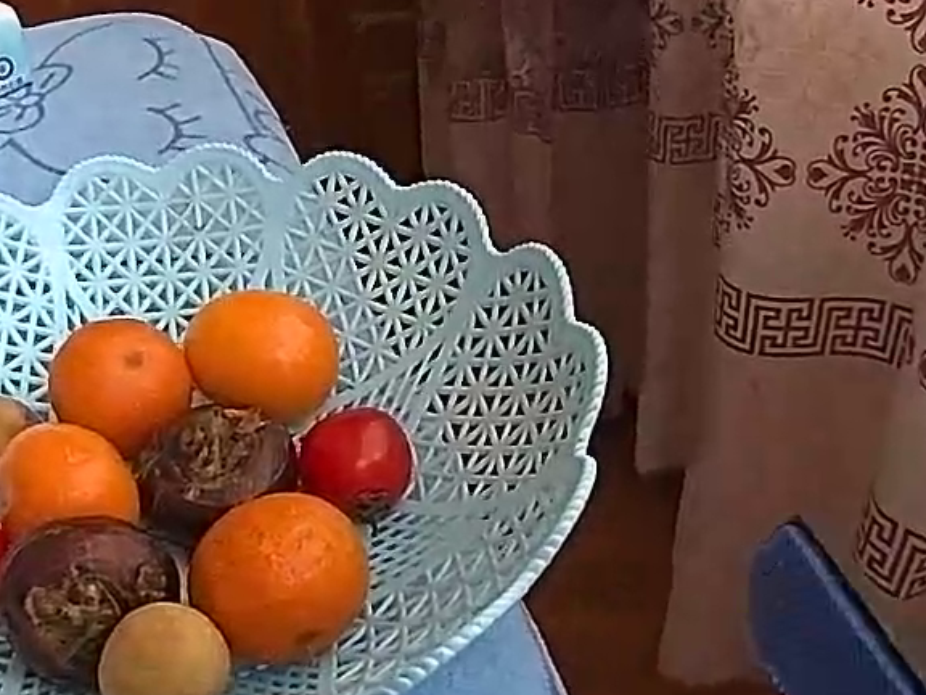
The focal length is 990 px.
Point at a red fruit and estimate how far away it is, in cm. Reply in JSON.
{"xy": [359, 457], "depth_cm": 23.9}
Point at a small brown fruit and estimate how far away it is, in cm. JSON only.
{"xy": [163, 668], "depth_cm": 18.0}
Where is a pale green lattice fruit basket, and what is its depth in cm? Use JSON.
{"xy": [465, 340], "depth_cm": 27.0}
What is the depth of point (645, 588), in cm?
96.3
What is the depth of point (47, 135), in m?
0.457
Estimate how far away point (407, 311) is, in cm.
28.8
